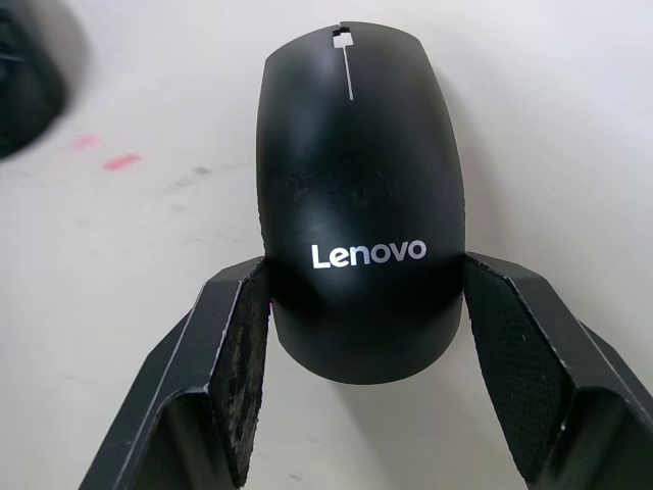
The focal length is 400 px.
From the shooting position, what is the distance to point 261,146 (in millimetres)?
104

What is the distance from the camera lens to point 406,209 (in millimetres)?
89

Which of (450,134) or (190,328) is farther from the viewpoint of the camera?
(450,134)

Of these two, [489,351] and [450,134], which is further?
[450,134]

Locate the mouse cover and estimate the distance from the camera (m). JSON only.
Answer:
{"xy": [358, 194], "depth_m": 0.089}

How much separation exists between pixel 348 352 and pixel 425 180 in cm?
4.3

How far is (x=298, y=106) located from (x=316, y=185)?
0.023 meters

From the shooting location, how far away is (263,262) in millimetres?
96

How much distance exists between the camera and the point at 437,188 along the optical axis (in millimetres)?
93

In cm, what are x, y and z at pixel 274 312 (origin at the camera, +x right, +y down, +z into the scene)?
(-1.3, 1.8, 10.1)

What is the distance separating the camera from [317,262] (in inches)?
3.50

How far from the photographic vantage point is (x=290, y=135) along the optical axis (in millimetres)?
98

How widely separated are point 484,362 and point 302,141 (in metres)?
0.064

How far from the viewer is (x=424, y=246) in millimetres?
89

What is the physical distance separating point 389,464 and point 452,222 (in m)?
0.063

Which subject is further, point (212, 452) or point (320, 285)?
point (320, 285)

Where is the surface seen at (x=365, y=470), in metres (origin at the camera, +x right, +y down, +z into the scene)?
(0.010, 0.058, 0.101)

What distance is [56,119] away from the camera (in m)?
0.162
